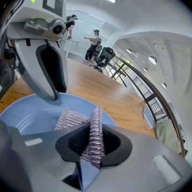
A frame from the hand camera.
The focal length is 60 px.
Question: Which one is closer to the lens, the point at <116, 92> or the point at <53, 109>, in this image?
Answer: Weighing the point at <116, 92> against the point at <53, 109> for camera distance, the nearer is the point at <53, 109>.

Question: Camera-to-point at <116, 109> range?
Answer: The point at <116, 109> lies at roughly 207 millimeters from the camera.

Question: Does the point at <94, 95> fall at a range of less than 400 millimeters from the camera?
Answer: Yes

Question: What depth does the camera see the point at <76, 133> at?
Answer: The point at <76, 133> lies at roughly 65 millimeters from the camera.

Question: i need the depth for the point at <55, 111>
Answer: Along the camera's viewing axis, the point at <55, 111> is 100 millimeters out.

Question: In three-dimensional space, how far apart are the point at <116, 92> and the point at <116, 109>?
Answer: Measured in 3D, the distance from the point at <116, 92> to the point at <116, 109> is 115 millimeters.

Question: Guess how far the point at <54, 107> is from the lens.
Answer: The camera's distance to the point at <54, 107> comes out to 95 millimeters.

